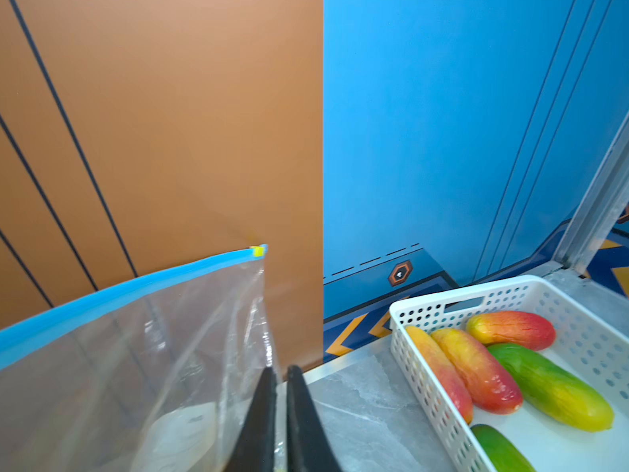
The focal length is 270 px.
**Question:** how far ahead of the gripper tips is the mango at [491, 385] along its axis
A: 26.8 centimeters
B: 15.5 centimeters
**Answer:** B

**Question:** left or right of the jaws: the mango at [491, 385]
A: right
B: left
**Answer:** A

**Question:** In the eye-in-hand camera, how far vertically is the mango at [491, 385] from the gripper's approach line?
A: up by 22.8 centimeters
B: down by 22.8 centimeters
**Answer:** B

